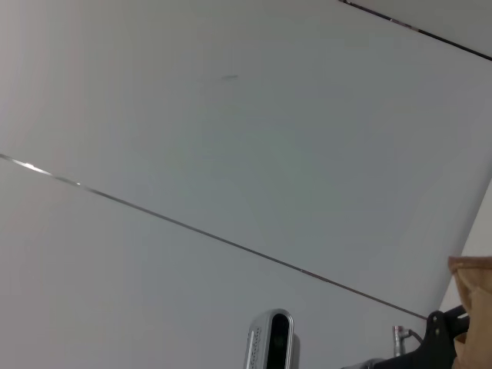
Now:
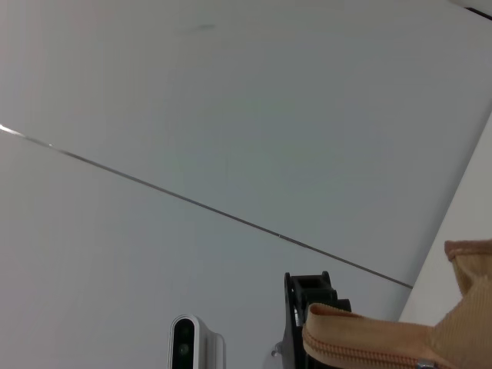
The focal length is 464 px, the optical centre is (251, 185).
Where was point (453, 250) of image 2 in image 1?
[455, 265]
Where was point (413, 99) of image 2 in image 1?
[429, 133]
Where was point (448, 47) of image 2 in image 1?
[460, 83]
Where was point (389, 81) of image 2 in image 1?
[404, 116]
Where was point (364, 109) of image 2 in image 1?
[381, 143]
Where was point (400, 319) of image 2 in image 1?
hidden
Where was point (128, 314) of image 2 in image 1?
[159, 341]
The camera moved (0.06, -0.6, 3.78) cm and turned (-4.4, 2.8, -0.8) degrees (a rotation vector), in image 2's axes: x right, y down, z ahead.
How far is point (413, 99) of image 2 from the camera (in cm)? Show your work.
Same point in image 1: (429, 133)
Lens distortion: small
Corrected for the turn = (429, 133) rotated by (4.4, -2.8, 0.8) degrees = (406, 100)
Parallax in x = 406 - 413 = -7 px, too small to triangulate
Estimated depth ≈ 65.9 cm
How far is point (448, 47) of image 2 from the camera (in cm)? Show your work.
Same point in image 1: (460, 83)
Lens distortion: small
Corrected for the turn = (460, 83) rotated by (4.4, -2.8, 0.8) degrees = (439, 50)
Parallax in x = 439 - 448 = -9 px, too small to triangulate
Estimated depth ≈ 65.2 cm
